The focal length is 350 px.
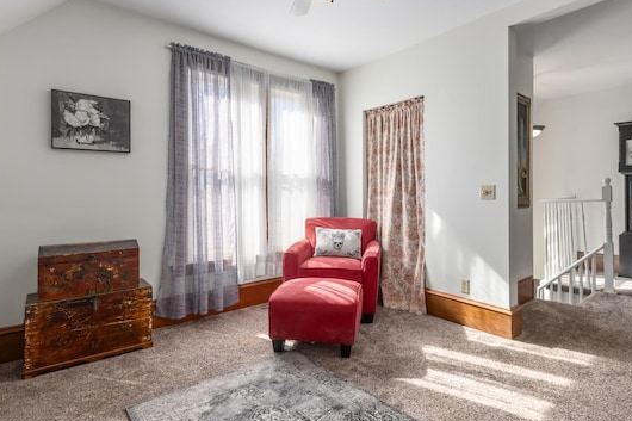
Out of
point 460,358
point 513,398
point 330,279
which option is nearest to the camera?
point 513,398

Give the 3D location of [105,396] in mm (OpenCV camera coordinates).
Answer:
(-1164, 1031, 2047)

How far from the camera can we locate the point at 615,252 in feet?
15.9

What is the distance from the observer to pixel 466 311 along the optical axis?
304cm

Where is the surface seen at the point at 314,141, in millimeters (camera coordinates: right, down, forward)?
(-14, -795, 4050)

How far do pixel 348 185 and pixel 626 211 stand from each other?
3.76 meters

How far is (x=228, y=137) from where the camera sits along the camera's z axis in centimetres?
340

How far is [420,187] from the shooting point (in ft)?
11.4

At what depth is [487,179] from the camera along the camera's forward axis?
9.49 ft

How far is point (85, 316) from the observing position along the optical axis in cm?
243

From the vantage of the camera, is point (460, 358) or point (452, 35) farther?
point (452, 35)

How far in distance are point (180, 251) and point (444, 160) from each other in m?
2.51

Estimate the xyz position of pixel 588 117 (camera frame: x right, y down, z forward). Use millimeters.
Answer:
(4019, -1372, 5003)

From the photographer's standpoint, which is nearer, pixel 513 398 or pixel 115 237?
pixel 513 398

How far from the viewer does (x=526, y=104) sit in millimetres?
3166

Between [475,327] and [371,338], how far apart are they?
0.93 m

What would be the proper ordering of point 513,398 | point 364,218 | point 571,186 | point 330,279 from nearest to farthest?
point 513,398
point 330,279
point 364,218
point 571,186

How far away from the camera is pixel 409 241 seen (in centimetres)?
358

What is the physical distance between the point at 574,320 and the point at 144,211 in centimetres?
382

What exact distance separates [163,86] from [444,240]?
286 cm

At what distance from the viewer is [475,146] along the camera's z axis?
9.76 ft

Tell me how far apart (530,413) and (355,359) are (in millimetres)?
1043

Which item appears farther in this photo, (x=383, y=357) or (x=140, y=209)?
(x=140, y=209)
